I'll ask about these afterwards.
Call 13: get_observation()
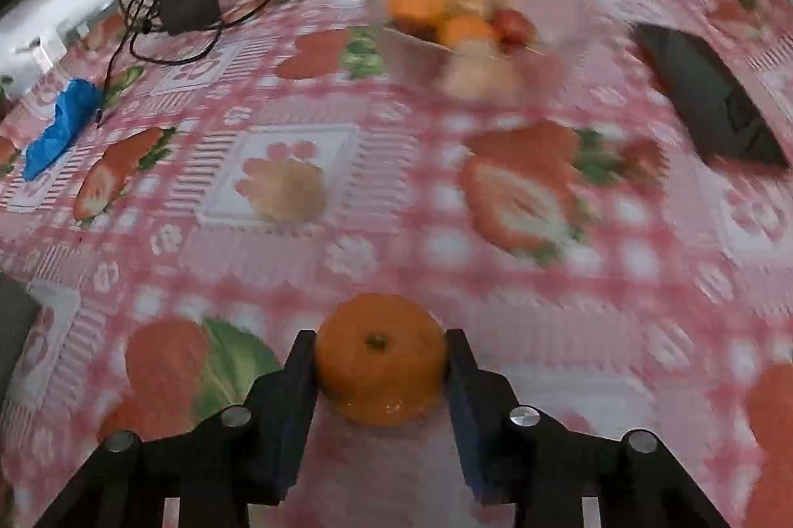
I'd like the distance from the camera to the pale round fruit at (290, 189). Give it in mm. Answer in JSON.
{"answer_mm": 184}
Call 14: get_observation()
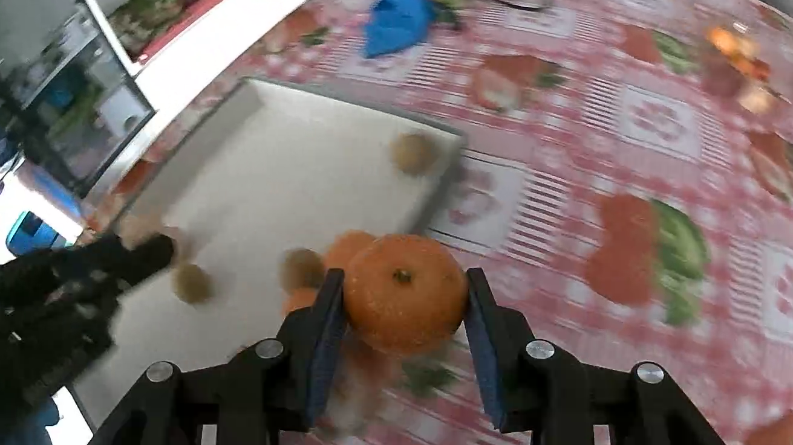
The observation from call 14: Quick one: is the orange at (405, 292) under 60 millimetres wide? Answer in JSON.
{"answer": true}
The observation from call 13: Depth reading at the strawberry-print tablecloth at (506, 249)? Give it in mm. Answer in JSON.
{"answer_mm": 149}
